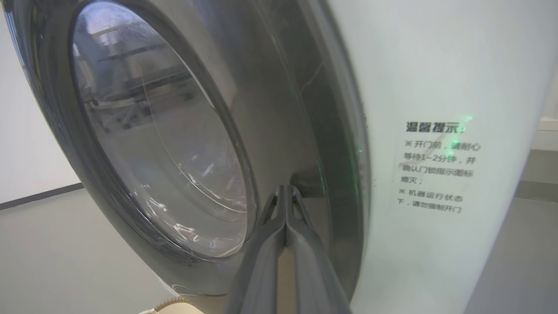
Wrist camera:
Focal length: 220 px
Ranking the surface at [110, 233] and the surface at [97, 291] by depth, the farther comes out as the surface at [110, 233].
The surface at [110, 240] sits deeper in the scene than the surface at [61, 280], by 14.1 centimeters.
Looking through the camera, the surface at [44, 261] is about 72.1 centimeters away.
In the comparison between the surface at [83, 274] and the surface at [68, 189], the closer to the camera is the surface at [83, 274].
